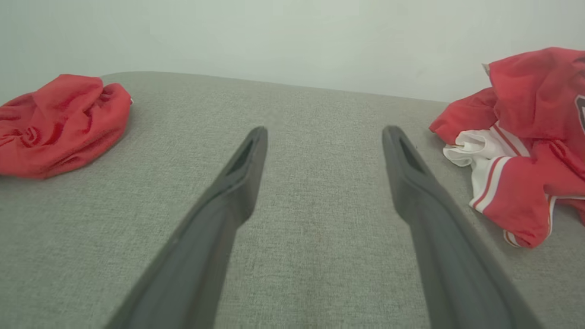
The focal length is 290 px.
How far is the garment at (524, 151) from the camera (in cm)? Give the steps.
Real span ≈ 17.7 cm
Endpoints: (508, 57), (540, 243)
Apparent span = √((540 − 508)² + (243 − 57)²) = 189 px
Distance from the camera = focal length × real span ÷ apparent span = 290 × 17.7 ÷ 189 = 27.2 cm
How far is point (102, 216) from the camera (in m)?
0.218
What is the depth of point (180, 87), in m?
0.437
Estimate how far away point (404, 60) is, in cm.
65.1
